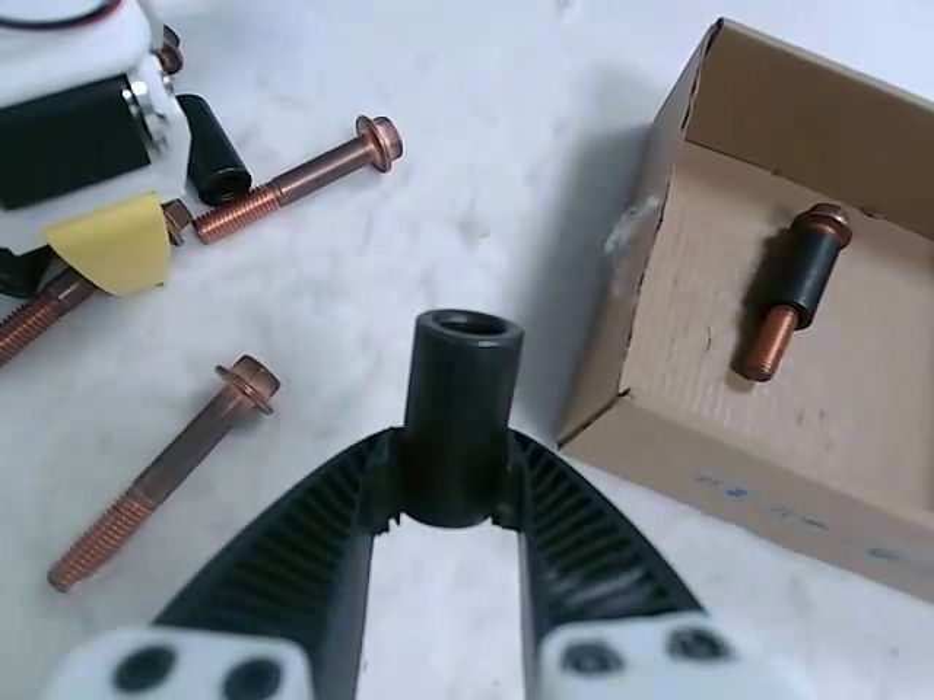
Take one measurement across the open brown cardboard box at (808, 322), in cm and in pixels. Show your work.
Physical size: about 15.4 cm
Edge pixels: (731, 521), (899, 89)
Apparent size = sqrt((899 - 731)^2 + (521 - 89)^2) = 464 px
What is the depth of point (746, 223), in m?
0.250
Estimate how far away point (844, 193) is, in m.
0.258
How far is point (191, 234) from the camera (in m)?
0.213
